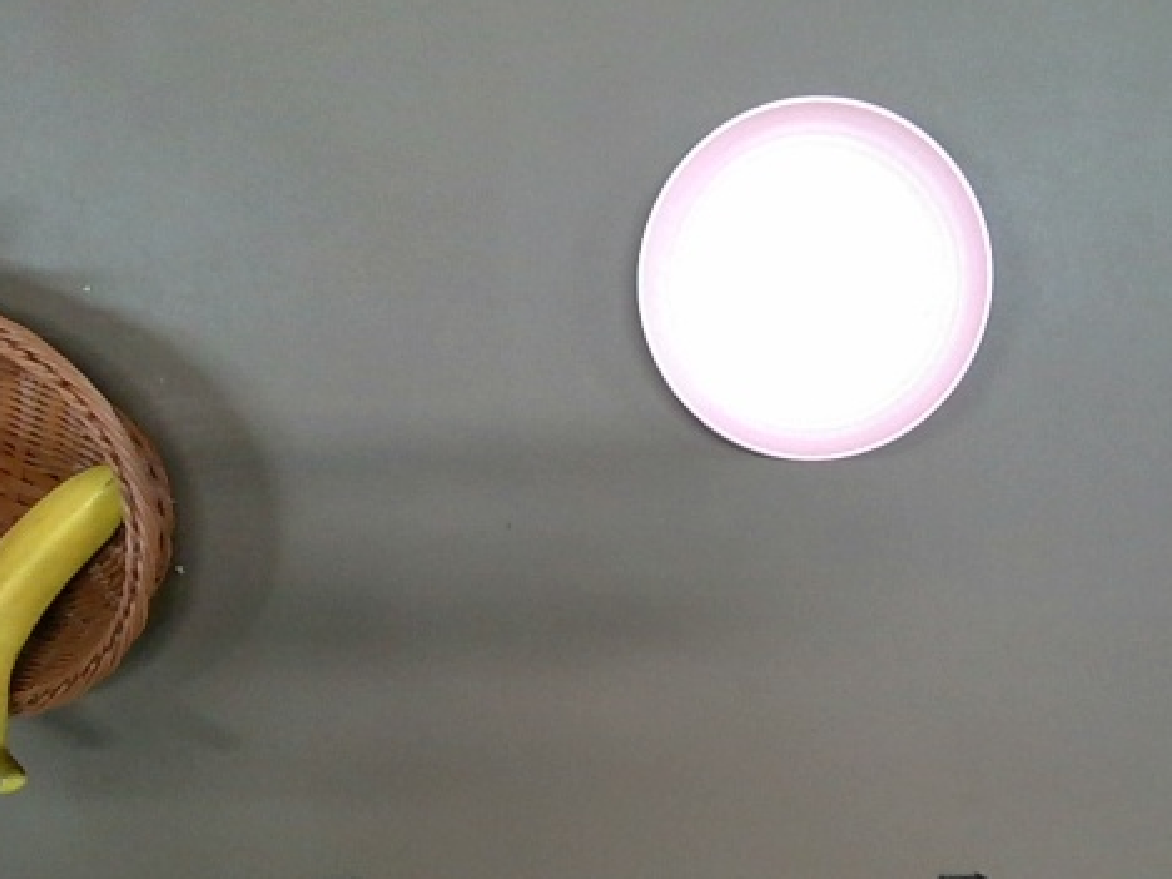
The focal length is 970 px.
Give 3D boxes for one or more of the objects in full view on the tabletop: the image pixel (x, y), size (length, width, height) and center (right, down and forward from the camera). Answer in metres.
pink and white plate: [815, 279], [0.191, 0.190, 0.023], [0.129, -0.087, 0.549] m

